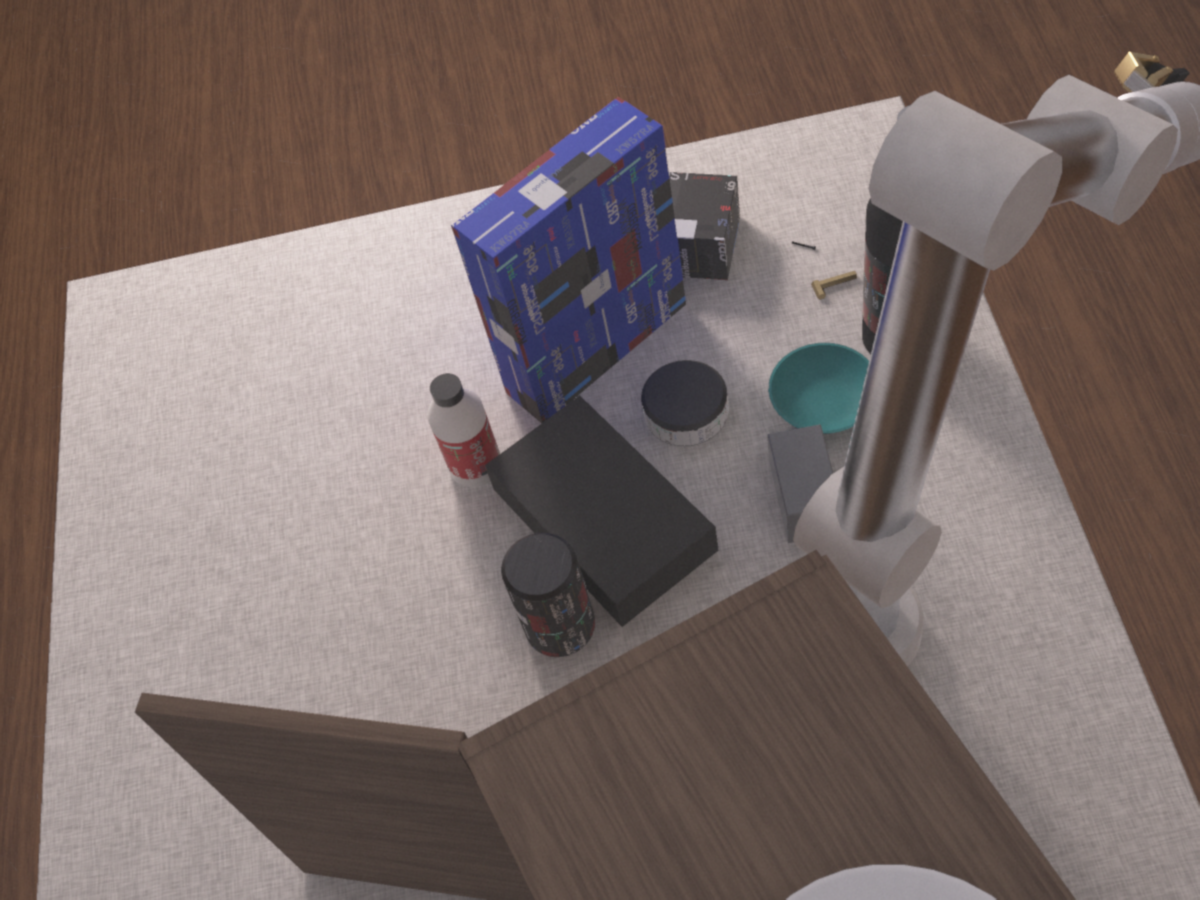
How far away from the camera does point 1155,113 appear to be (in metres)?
1.057

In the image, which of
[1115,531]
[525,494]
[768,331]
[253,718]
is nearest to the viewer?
[253,718]

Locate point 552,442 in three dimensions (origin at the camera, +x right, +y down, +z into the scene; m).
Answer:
(-0.046, -0.007, 1.369)

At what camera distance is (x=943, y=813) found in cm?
81.4

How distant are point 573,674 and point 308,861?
0.279 meters

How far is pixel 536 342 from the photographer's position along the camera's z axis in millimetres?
1343

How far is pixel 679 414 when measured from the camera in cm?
138.2

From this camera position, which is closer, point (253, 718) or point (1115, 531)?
point (253, 718)

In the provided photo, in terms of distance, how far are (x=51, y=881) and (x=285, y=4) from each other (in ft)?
8.023

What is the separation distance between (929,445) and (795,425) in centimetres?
35.8

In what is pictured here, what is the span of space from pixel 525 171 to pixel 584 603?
1.274ft

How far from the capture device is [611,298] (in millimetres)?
1389

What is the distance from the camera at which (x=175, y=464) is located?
147.4cm

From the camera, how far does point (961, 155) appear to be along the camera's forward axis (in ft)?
2.742

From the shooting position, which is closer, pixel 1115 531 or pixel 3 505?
pixel 1115 531

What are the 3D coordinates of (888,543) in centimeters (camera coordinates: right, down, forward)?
(21.8, 7.1, 107.8)

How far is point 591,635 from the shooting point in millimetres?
1298
